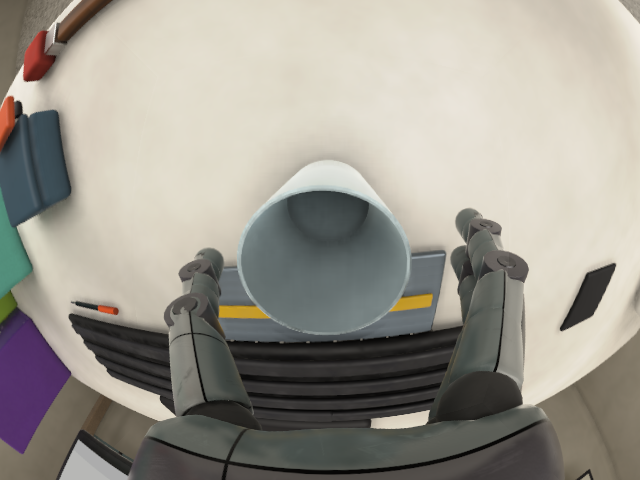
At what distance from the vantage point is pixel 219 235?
20.1cm

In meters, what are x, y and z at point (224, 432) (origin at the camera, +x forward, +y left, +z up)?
(0.031, 0.017, -0.035)

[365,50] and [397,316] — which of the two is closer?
[365,50]

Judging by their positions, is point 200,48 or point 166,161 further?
point 166,161

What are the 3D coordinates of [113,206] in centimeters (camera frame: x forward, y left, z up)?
(19.3, 22.5, 3.7)

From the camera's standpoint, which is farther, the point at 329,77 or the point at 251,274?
the point at 329,77

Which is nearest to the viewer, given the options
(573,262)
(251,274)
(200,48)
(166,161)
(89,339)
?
(251,274)

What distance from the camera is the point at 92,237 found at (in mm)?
213

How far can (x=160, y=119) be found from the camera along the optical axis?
0.512ft

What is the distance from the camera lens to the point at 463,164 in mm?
162

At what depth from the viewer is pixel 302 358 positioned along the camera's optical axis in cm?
23.8

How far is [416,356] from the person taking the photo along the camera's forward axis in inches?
8.55

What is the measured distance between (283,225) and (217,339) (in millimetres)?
102

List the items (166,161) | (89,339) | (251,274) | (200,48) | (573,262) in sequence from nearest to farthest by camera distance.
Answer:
(251,274) < (200,48) < (166,161) < (573,262) < (89,339)

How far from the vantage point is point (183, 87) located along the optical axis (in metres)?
0.145

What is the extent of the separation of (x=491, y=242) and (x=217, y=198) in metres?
0.190

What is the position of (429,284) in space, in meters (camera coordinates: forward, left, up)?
(0.203, -0.100, -0.041)

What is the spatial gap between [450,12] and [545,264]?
0.280 meters

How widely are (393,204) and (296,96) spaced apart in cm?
10.9

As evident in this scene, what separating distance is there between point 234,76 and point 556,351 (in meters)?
0.658

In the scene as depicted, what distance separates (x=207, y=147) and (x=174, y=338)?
0.153m

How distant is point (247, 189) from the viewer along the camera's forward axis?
182mm

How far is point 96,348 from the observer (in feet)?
0.945
